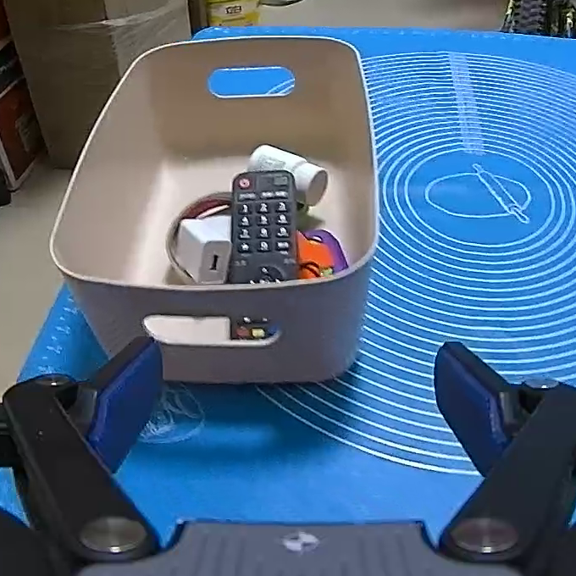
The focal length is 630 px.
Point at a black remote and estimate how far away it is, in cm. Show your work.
Pixel: (260, 195)
Opposite edges: (230, 227), (294, 227)
Apparent size = 294 − 230 = 64 px
Real size ≈ 4.8 cm
Distance = focal length × real size / apparent size = 630 × 4.8 / 64 = 47.2 cm
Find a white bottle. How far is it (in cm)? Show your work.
Pixel: (312, 180)
Opposite edges: (252, 152), (322, 193)
Apparent size = √((322 − 252)² + (193 − 152)²) = 81 px
Real size ≈ 6.9 cm
Distance = focal length × real size / apparent size = 630 × 6.9 / 81 = 53.7 cm
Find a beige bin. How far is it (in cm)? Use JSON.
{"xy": [166, 141], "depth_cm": 60.7}
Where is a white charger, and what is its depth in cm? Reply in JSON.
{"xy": [204, 240], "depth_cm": 45.5}
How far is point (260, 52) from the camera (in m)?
0.58
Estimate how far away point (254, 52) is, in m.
0.58
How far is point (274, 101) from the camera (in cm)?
60.3
